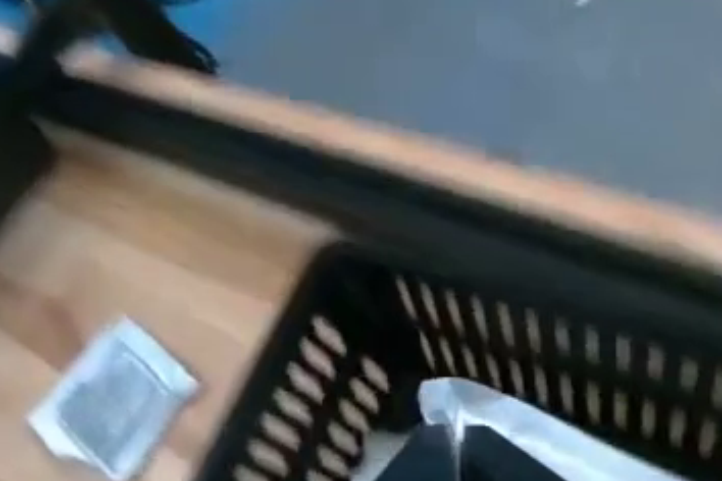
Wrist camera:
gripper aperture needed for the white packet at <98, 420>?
4.9 cm
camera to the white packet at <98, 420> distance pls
22.6 cm
